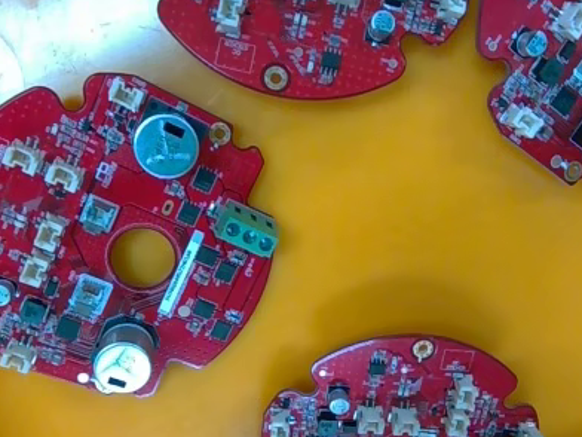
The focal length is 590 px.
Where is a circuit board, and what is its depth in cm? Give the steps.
Pixel: (48, 204)
Opposite edges: (123, 75), (123, 391)
Apparent span = 391 - 75 = 316 px
Physical span ≈ 8.6 cm
Distance from the camera = focal length × physical span / apparent span = 590 × 8.6 / 316 = 16.1 cm
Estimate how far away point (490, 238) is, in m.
0.184
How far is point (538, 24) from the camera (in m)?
0.155
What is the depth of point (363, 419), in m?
0.178
